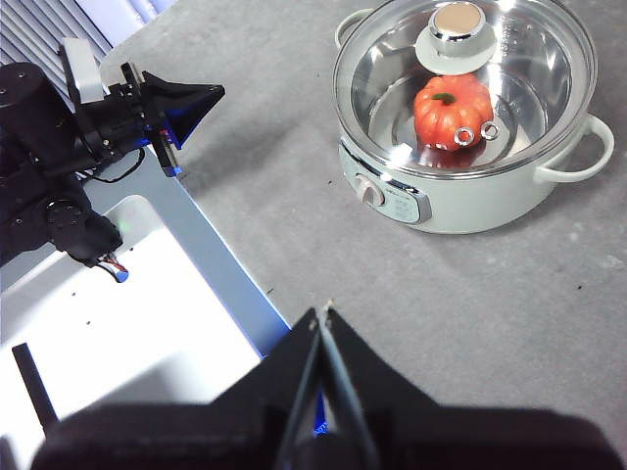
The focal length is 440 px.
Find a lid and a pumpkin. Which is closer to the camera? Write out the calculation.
Lid: at (508, 70), depth ≈ 48.6 cm
Pumpkin: at (452, 107), depth ≈ 43.9 cm
Comparison: 43.9 < 48.6
Closer: pumpkin
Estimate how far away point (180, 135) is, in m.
0.51
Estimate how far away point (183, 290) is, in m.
0.55
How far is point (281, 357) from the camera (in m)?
0.10
